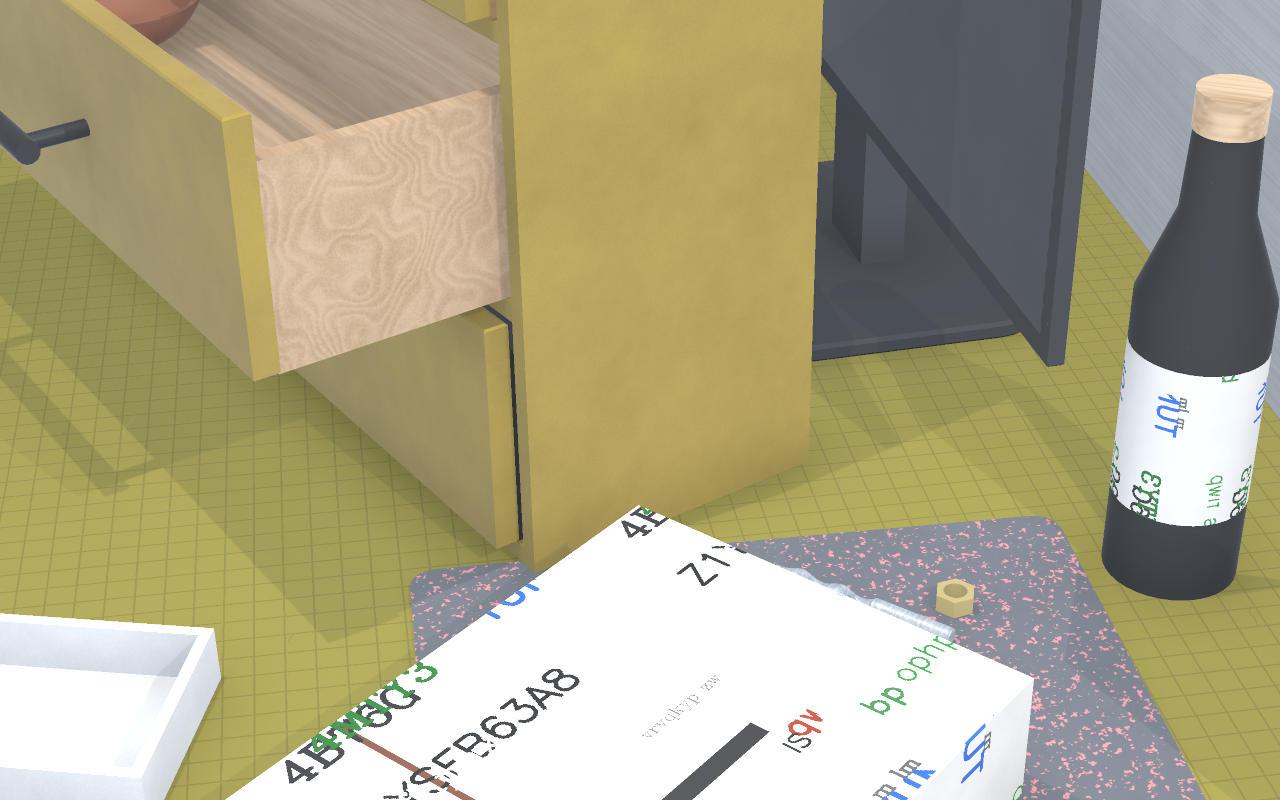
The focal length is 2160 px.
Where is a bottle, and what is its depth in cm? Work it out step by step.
Position in the image: (1196, 363)
Endpoints: (1168, 599), (1233, 74)
Span in pixels = √((1233 - 1168)² + (599 - 74)²) = 529 px
Physical span ≈ 23.5 cm
Distance = focal length × physical span / span in pixels = 2160 × 23.5 / 529 = 96.0 cm
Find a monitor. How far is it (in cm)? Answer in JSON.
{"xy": [970, 161], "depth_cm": 98.5}
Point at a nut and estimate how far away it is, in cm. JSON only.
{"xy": [954, 598], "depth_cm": 94.0}
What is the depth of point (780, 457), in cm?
103.8
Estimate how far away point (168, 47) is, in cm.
115.5
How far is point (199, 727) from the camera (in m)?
0.889
